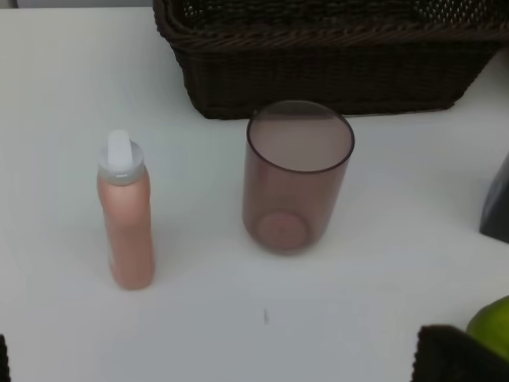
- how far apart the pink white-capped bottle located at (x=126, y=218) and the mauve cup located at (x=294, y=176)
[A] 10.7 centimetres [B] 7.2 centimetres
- [A] 10.7 centimetres
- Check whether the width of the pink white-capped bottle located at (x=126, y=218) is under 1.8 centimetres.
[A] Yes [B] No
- [B] No
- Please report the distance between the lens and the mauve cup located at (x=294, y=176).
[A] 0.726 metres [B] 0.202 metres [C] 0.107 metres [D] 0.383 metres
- [D] 0.383 metres
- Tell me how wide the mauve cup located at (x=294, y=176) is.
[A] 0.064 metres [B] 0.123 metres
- [A] 0.064 metres
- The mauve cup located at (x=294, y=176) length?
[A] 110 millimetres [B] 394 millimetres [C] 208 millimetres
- [A] 110 millimetres
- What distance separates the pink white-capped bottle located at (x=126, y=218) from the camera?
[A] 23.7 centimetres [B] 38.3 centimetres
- [B] 38.3 centimetres
